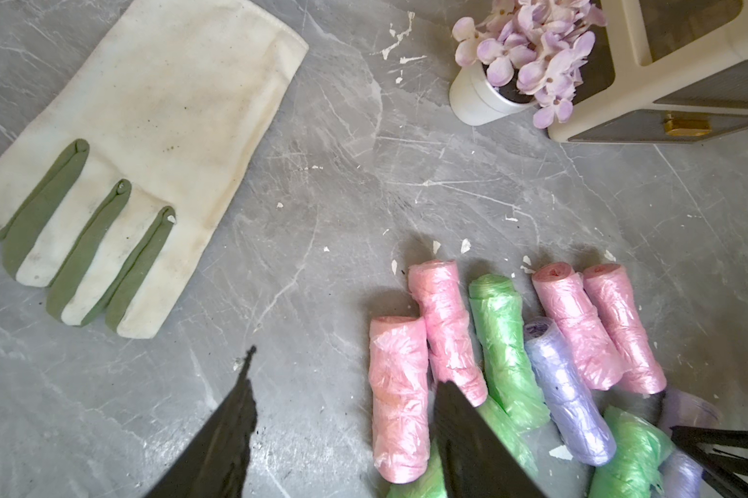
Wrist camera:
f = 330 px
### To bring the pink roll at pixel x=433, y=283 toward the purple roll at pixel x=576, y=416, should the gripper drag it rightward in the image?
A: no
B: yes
B

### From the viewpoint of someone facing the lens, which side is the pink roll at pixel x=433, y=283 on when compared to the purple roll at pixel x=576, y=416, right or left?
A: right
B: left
A

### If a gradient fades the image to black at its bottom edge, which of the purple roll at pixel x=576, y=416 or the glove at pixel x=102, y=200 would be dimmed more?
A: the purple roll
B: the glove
A

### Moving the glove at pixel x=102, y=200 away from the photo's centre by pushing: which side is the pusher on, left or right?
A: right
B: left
A

